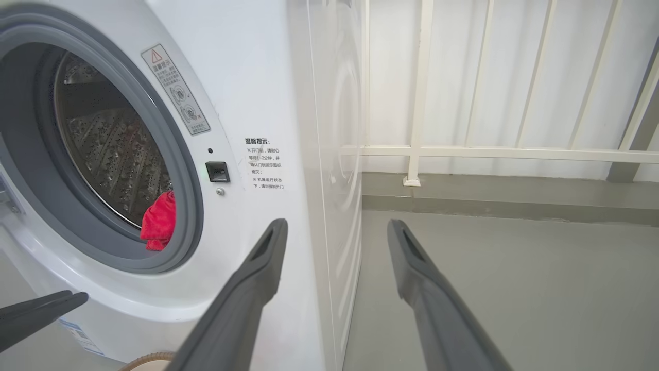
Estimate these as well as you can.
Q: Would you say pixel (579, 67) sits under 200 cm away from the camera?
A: yes
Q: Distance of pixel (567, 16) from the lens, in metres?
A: approximately 0.843 m
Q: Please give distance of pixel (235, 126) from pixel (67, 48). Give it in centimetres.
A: approximately 19.7 cm
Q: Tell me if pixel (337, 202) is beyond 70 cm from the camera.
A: no
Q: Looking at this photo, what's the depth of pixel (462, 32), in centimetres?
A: approximately 94.4 cm
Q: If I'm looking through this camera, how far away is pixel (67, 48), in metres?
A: approximately 0.232 m
